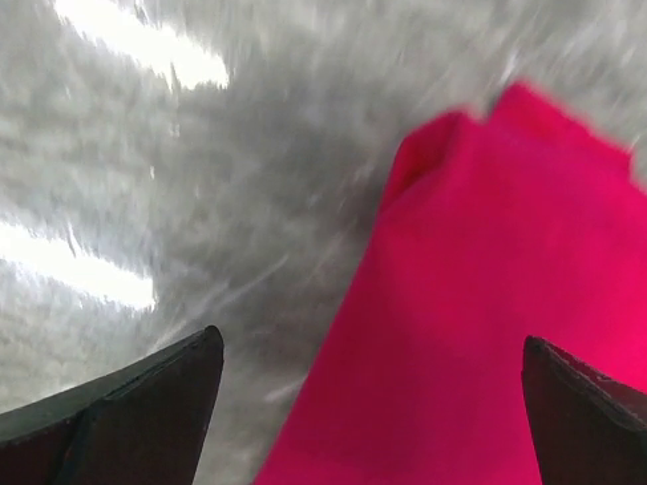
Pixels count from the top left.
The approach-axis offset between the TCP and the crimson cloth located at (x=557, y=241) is 5.4 centimeters.
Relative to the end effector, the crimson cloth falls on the right.
